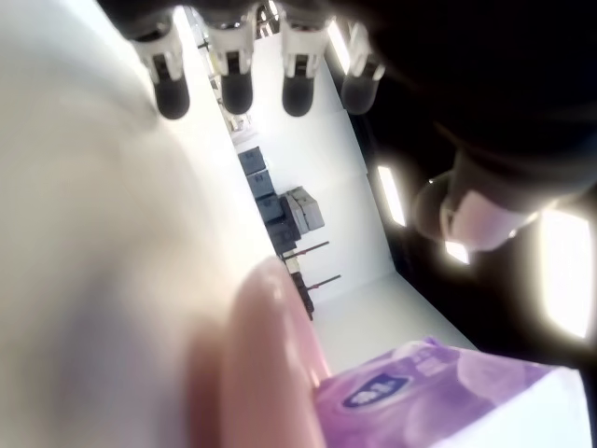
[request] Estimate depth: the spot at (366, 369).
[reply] It's about 14.2 centimetres away.
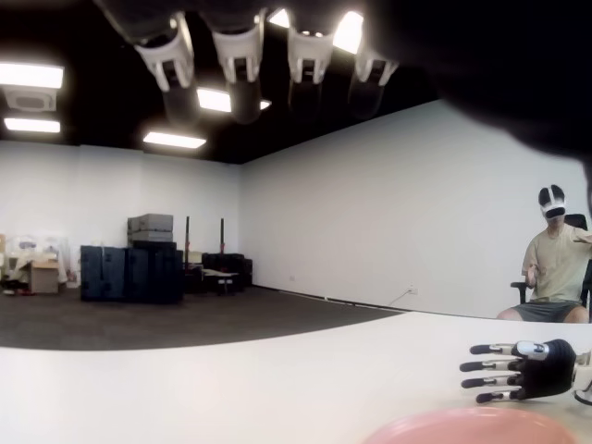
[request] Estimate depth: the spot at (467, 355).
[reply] It's about 61.2 centimetres away.
